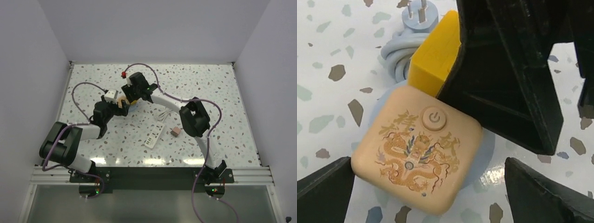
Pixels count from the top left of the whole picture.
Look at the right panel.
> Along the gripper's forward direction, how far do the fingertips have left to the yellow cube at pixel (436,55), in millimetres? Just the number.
58
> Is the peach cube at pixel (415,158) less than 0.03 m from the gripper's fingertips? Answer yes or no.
yes
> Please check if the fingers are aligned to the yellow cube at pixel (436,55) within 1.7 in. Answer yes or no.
yes
